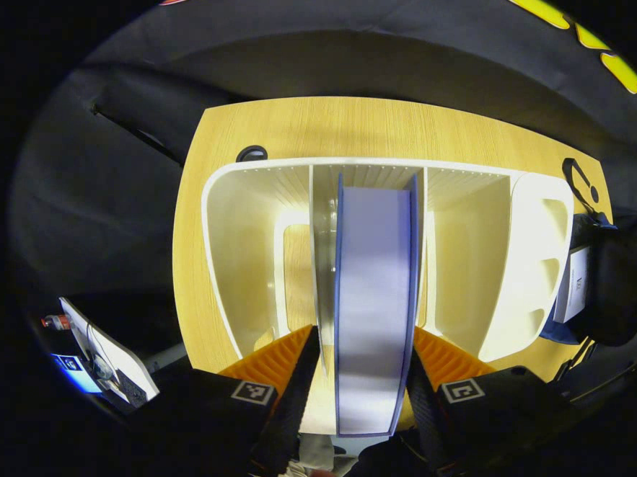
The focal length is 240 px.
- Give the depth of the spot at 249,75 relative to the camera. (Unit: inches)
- 10.3 in
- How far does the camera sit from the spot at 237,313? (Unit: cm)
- 19.4 cm
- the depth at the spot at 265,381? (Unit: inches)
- 3.2 in
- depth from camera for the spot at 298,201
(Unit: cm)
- 25.9 cm
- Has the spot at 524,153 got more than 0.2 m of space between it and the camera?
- yep
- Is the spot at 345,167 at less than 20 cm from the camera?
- yep
